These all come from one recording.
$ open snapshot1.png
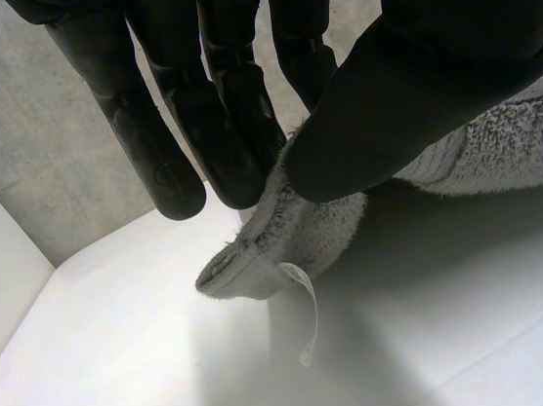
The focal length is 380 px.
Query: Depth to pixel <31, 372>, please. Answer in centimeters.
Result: 32.9cm
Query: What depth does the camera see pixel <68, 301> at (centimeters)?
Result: 44.4cm
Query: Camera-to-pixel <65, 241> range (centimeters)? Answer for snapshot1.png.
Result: 62.4cm
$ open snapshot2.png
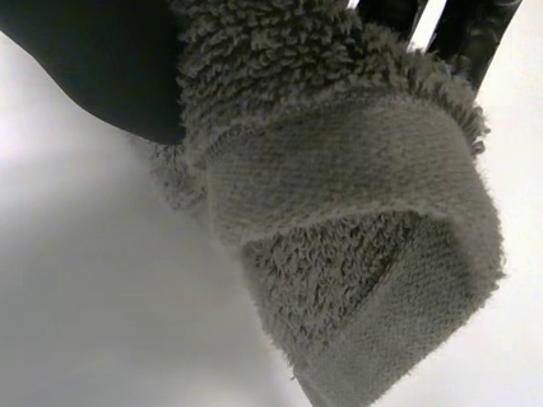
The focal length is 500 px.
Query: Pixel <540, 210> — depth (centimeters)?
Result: 40.4cm
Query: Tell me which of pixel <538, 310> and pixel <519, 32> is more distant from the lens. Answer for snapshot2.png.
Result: Pixel <519, 32>
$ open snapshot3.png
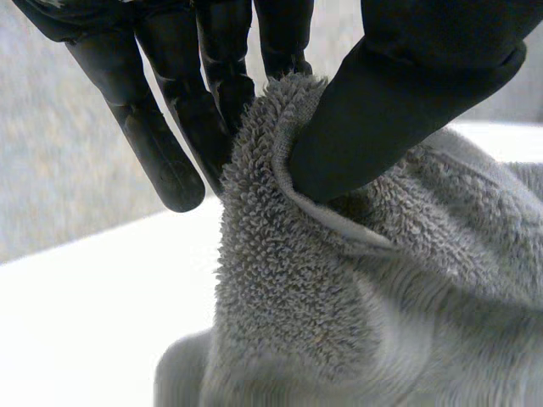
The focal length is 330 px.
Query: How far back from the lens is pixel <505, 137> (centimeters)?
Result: 75.1cm
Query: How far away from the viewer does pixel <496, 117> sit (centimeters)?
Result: 100.4cm
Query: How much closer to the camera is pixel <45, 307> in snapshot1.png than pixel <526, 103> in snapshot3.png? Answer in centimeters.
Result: 57.6cm
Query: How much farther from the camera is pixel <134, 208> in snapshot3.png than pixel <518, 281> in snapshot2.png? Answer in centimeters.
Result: 29.1cm
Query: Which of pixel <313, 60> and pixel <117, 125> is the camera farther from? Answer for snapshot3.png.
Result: Pixel <313, 60>
